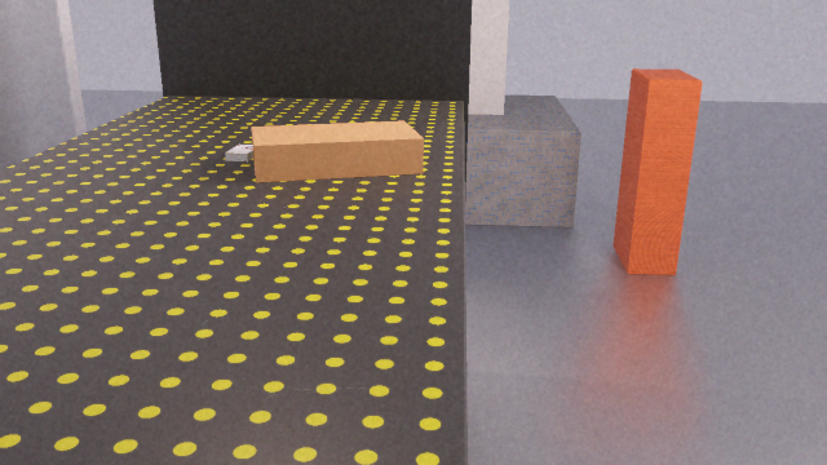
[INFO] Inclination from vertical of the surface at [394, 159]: 0 degrees
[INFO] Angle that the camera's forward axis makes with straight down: 70 degrees
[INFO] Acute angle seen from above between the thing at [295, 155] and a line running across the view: 13 degrees
